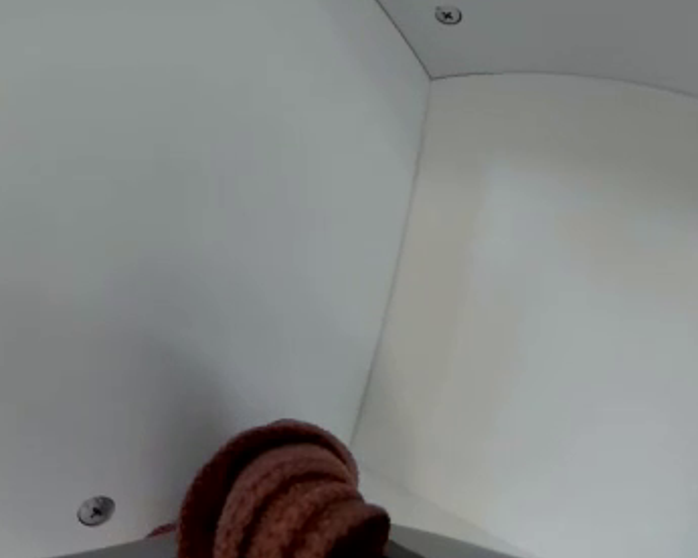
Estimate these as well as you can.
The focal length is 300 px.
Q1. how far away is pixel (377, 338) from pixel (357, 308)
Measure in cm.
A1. Pixel (357, 308) and pixel (377, 338) sit about 3.7 centimeters from each other.

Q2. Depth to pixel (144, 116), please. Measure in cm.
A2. Pixel (144, 116) has a depth from the camera of 7.9 centimeters.

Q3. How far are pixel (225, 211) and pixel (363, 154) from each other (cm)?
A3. The direct distance between pixel (225, 211) and pixel (363, 154) works out to 9.2 centimeters.

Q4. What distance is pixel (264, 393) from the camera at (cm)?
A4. Pixel (264, 393) sits 13.0 centimeters from the camera.

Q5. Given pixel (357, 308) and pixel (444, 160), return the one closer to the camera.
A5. Looking at pixel (357, 308) and pixel (444, 160), the camera sits closer to pixel (357, 308).

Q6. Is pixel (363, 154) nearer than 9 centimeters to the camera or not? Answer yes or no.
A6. No.

